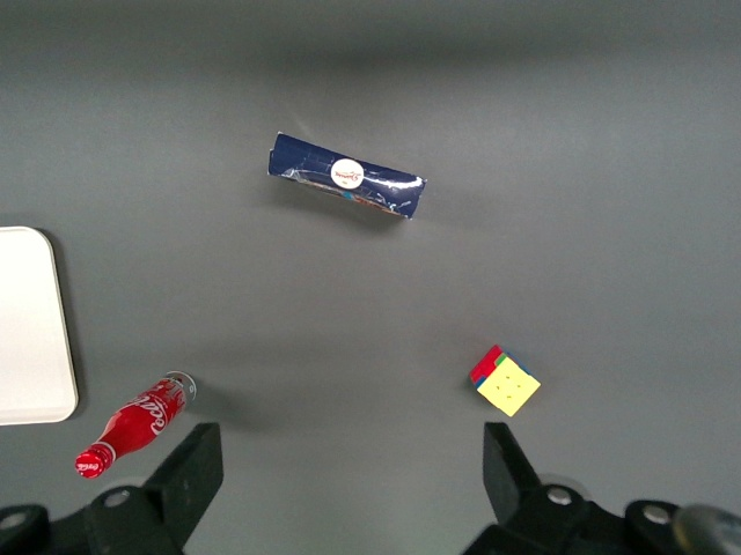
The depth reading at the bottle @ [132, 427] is 48.0 cm.
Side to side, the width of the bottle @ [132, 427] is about 4.9 cm.
